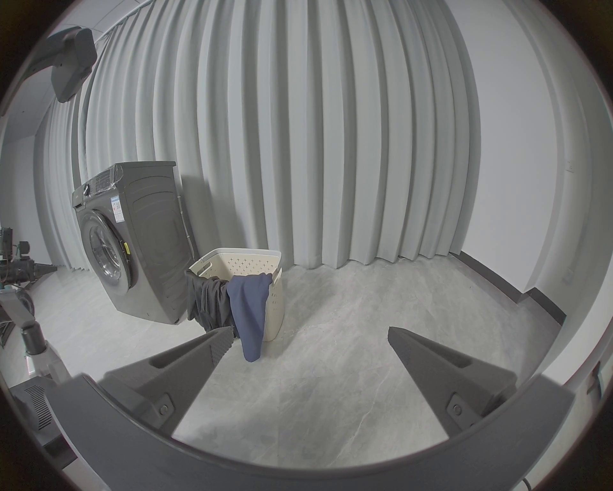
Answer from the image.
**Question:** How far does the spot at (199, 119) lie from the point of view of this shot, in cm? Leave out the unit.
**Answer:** 79.3

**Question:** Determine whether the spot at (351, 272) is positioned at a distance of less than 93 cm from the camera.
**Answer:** no

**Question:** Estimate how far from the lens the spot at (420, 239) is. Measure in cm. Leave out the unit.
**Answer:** 116.8

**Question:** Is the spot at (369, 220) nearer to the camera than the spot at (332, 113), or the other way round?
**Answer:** spot at (332, 113)

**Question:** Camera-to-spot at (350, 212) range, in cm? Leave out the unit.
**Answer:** 110.3

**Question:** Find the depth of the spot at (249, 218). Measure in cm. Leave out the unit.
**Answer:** 103.2

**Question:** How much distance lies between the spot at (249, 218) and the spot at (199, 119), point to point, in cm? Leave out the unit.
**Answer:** 76.1

